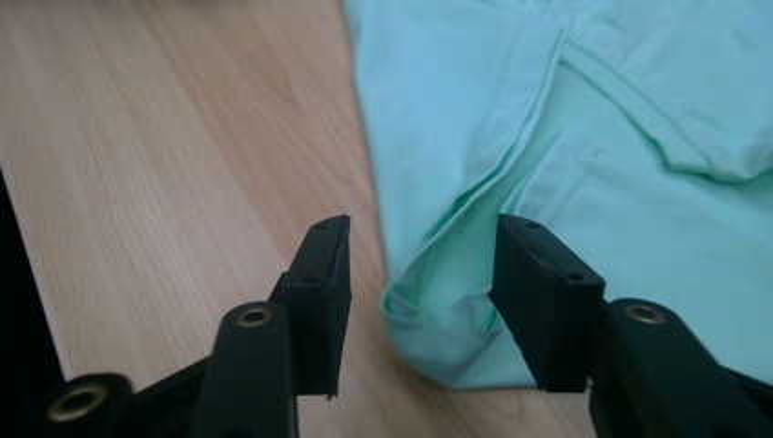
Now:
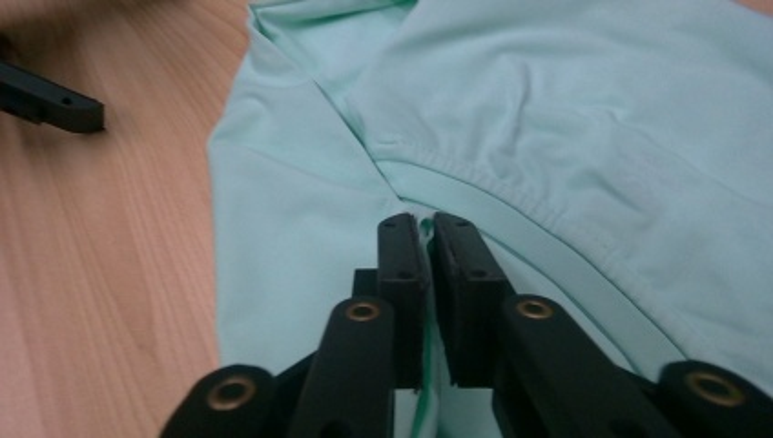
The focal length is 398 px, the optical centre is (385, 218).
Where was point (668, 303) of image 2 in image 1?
[646, 85]
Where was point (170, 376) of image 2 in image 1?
[309, 115]
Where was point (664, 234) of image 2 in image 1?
[646, 51]
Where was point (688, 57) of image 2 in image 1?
out of view
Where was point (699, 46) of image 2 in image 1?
out of view
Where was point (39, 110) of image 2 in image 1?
out of view
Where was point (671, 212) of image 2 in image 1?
[651, 40]
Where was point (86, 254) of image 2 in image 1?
[227, 45]
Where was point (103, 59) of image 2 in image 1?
out of view
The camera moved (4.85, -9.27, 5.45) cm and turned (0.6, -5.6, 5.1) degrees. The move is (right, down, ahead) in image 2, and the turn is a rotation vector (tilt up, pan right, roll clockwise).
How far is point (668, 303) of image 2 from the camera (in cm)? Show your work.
Same point in image 1: (646, 85)
Lens distortion: small
Without the rotation = (646, 85) rotated by (-0.6, 5.6, -5.1) degrees = (690, 54)
Shift in y = 54 - 303 = -249 px
Pixels from centre = 54 - 218 = -164 px
Depth = (focal length * move down - pixels from centre * move ahead) / shift = (398 * (-9.27) - (-164) * 5.45) / (-249) = (-3689.46 - (-893.8)) / (-249) = -2795.66 / (-249) = 11.2 cm
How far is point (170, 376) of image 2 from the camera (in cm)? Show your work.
Same point in image 1: (309, 115)
Lens distortion: small
Without the rotation = (309, 115) rotated by (-0.6, 5.6, -5.1) degrees = (340, 126)
Shift in y = 126 - 376 = -250 px
Pixels from centre = 126 - 218 = -92 px
Depth = (focal length * move down - pixels from centre * move ahead) / shift = (398 * (-9.27) - (-92) * 5.45) / (-250) = (-3689.46 - (-501.4)) / (-250) = -3188.06 / (-250) = 12.8 cm
